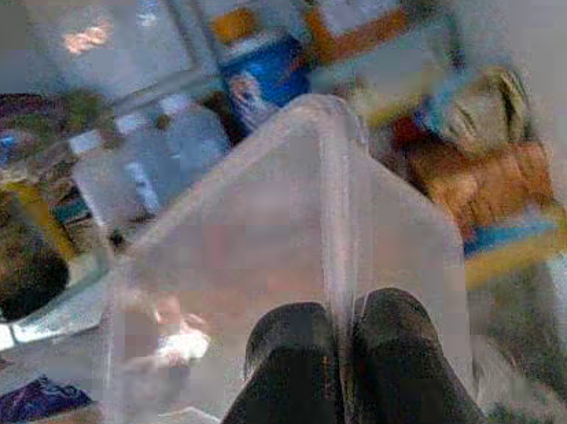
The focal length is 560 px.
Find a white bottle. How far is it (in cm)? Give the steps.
Position in the image: (197, 139)
Edge pixels: (169, 145), (219, 123)
Span in the image = √((219 − 169)² + (145 − 123)²) = 55 px
Physical span ≈ 4.2 cm
Depth = focal length × physical span / span in the image = 560 × 4.2 / 55 = 42.8 cm
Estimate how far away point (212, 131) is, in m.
0.414
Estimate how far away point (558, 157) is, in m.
0.272
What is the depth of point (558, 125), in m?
0.259
